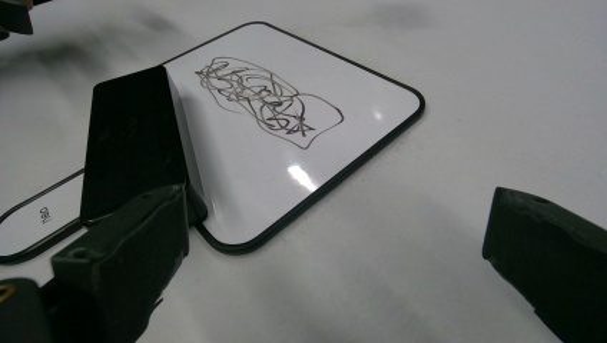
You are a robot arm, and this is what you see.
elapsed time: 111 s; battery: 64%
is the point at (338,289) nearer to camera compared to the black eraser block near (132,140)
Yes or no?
yes

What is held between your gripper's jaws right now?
Nothing, the jaws are open.

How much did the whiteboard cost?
I can't tell its price from the photo.

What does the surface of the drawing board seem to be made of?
Smooth, glossy white plastic or coated board.

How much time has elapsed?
111 s

